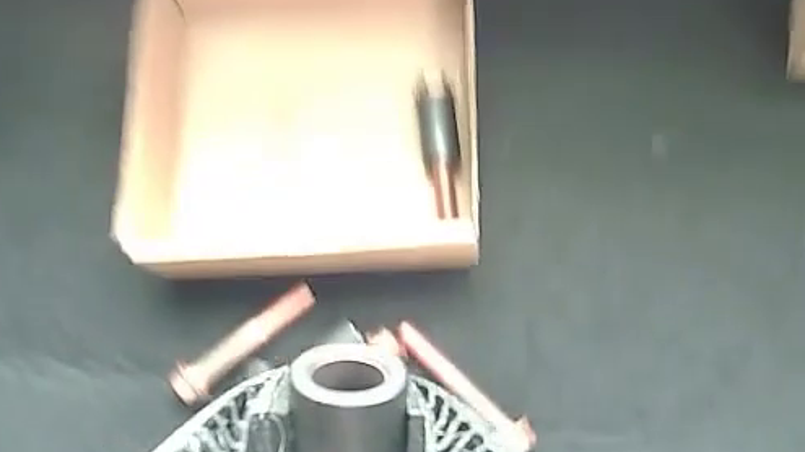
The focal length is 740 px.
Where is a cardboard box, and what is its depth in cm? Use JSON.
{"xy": [285, 46], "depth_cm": 38.7}
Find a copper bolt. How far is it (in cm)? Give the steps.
Location: (194, 379)
Edges: (174, 392), (314, 300)
Size in the image = √((314 − 174)² + (392 − 300)²) = 168 px
True size ≈ 7.7 cm
Distance from the camera = focal length × true size ÷ size in the image = 740 × 7.7 ÷ 168 = 33.9 cm
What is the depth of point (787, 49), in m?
0.345
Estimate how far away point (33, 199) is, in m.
0.390
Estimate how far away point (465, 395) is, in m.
0.323
